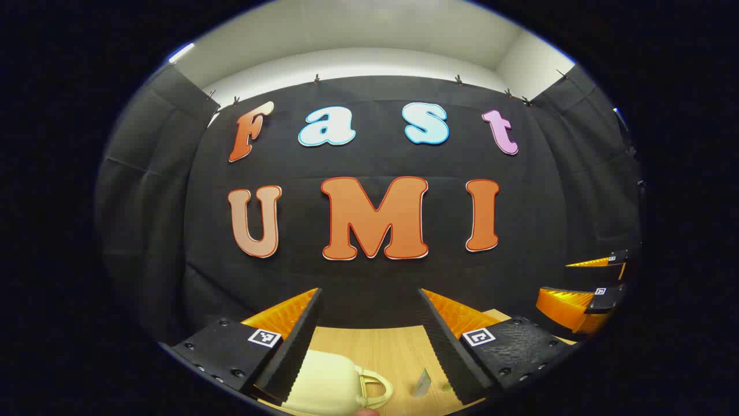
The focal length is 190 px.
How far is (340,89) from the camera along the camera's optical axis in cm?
55.6

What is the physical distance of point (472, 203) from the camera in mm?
542

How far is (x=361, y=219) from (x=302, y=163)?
271mm

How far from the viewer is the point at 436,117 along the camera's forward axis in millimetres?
554

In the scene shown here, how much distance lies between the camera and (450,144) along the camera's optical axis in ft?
1.79

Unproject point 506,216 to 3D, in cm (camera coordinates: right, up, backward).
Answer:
(51.1, -3.0, -54.4)

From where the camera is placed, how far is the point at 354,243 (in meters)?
0.53

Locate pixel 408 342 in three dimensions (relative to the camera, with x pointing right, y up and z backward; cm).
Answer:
(13.2, -50.6, -45.2)

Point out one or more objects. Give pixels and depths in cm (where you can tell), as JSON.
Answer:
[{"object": "pale suitcase", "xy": [326, 386]}, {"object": "wooden table", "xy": [387, 346], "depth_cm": 43.4}]

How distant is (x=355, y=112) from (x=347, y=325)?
2.799 ft

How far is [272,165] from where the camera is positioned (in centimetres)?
52.9

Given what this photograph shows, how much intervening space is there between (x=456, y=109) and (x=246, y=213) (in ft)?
2.92

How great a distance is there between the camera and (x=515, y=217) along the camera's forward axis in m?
0.55

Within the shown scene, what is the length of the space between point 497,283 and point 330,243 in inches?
26.35

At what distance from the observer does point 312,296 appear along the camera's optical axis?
0.12 meters
